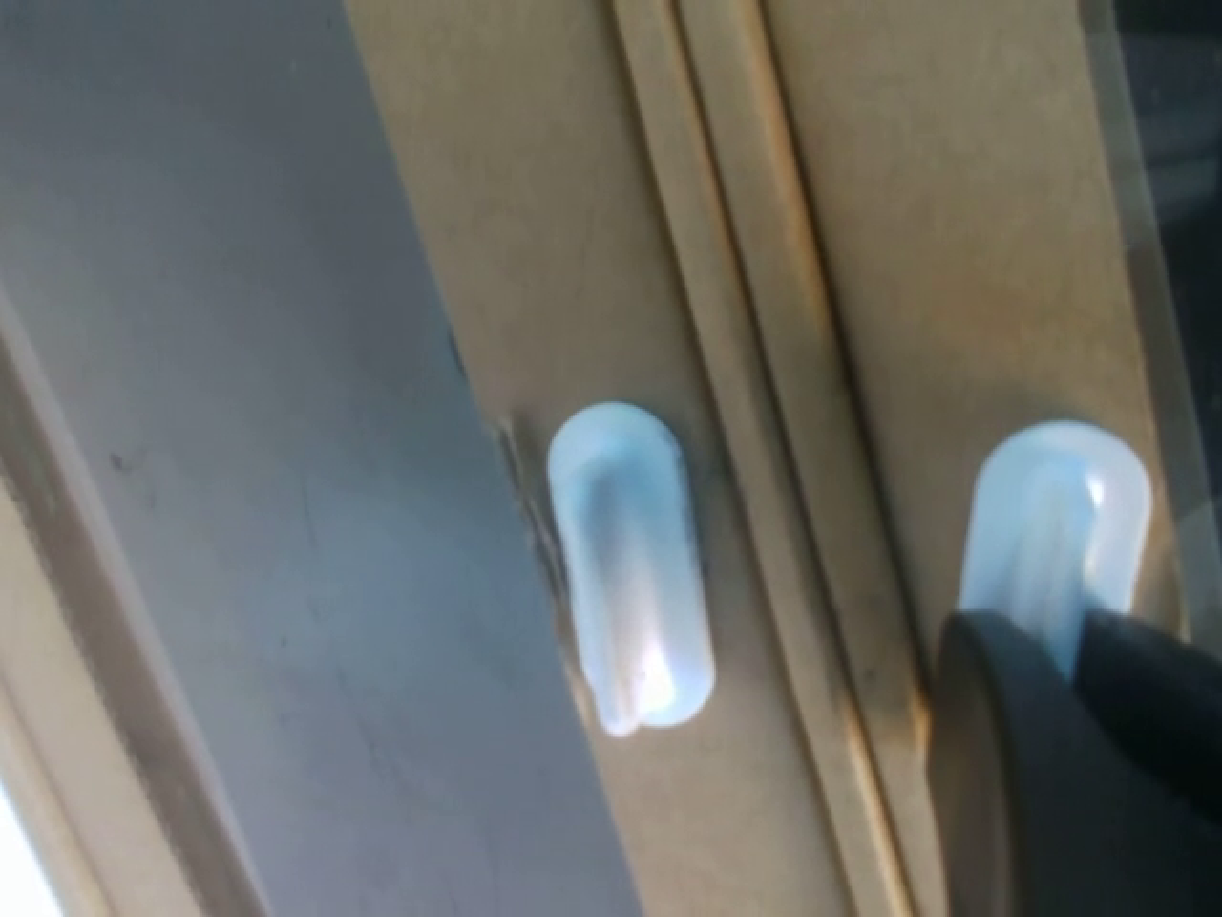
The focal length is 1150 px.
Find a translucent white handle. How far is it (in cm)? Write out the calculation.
Location: (617, 478)
Endpoints: (568, 577), (698, 554)
Size in the image = √((698 - 568)² + (577 - 554)²) = 132 px
Physical size ≈ 1.5 cm
Distance = focal length × physical size / size in the image = 1150 × 1.5 / 132 = 13.1 cm
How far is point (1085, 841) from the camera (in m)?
0.049
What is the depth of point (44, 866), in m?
0.196
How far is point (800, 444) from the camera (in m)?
0.118
